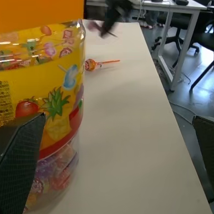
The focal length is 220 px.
Question: What depth would a depth sensor at the camera report for the jar located at (0, 85)? I need it in meters. Reply in plain English.
Answer: Around 0.111 m.

Question: From the jar located at (0, 85), how far is the spot at (79, 93)? I need it in meters. Reply in plain English.
Answer: That's roughly 0.061 m.

Question: Using depth, how far is the spot at (14, 186) from the spot at (25, 127)? I need it in meters. Reply in plain English.
Answer: approx 0.020 m

Question: How far apart are the spot at (93, 64) and the spot at (49, 32) in real space, point to point? I need it in meters. Reply in plain English.
Answer: I'd say 0.370 m.

Question: Which one is deeper in the image, the spot at (59, 76) or the spot at (93, 64)? Reply in plain English.
Answer: That would be the spot at (93, 64).

Question: Compared to the spot at (49, 32), how much farther from the lens is the spot at (79, 93)? I need it in meters. Reply in plain English.
Answer: I'd say 0.037 m.

Question: Does the camera see the spot at (72, 46) at a greater distance than the spot at (14, 186)?
Answer: Yes.

Question: What's the distance between the spot at (59, 76) and the spot at (72, 46)? I need it in meters. Reply in plain English.
Answer: Best guess: 0.021 m.

